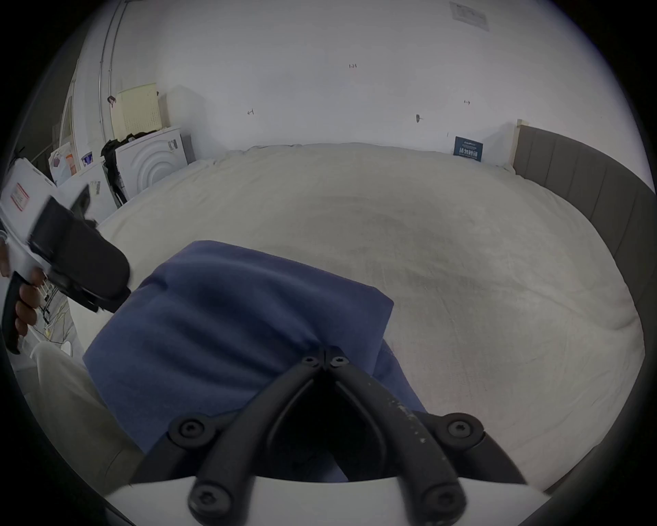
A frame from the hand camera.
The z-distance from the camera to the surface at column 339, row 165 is 46.8 cm.
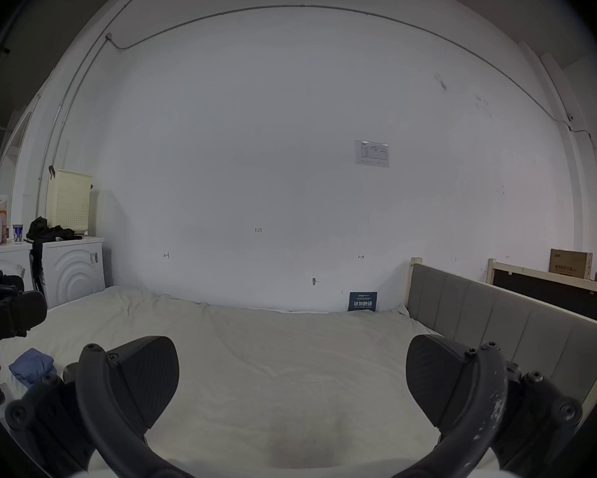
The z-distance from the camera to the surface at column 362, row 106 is 112.5 cm.
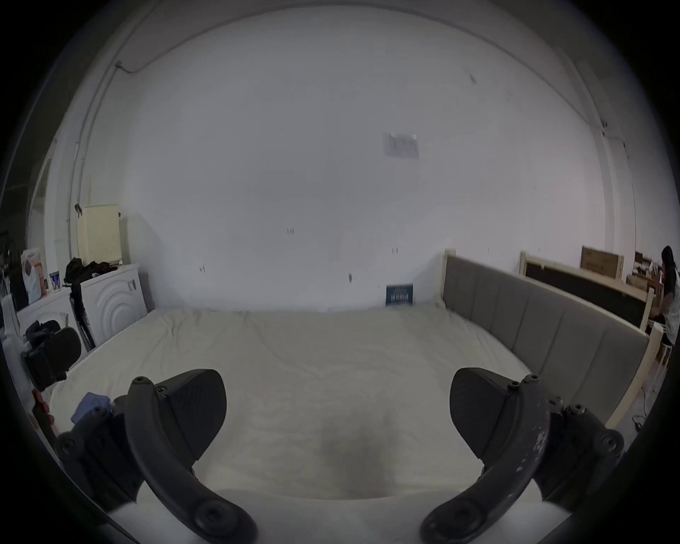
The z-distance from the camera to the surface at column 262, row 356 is 69.5 cm.
